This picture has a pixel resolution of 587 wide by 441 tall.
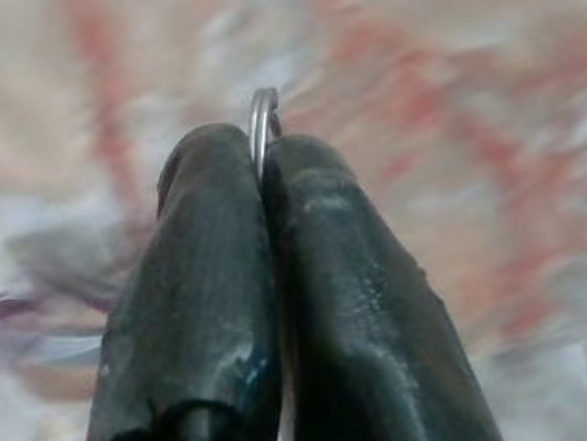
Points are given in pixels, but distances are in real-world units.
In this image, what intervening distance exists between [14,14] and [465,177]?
1.092ft

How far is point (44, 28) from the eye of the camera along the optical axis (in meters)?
0.353

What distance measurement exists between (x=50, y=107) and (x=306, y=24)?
17.1 centimetres

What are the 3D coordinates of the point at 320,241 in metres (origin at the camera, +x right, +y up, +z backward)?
(0.002, -0.002, -0.065)

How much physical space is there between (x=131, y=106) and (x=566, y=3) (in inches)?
11.20

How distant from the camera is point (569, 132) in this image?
18.69 inches

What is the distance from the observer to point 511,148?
1.556 feet

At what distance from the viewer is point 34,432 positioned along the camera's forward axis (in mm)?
874

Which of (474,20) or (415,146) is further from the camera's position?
(415,146)

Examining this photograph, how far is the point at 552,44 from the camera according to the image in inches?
16.72

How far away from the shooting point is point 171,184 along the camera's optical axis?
0.077m

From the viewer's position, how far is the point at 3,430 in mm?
871

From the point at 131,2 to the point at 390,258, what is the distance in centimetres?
33.2

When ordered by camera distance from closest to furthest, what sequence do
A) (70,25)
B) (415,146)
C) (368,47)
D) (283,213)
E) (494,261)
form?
1. (283,213)
2. (70,25)
3. (368,47)
4. (415,146)
5. (494,261)

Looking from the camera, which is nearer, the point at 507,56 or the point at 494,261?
the point at 507,56

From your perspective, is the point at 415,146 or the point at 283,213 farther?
the point at 415,146

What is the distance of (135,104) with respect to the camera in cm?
39.5

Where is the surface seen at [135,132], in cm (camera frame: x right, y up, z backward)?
(-10.6, 5.8, -40.8)

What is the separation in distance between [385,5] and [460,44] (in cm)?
6.0

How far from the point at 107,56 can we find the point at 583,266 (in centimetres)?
44.0

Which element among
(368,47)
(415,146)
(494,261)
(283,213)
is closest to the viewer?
(283,213)

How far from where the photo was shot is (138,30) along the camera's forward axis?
364 millimetres

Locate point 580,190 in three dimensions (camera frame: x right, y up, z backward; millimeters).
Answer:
(222, 24, -514)
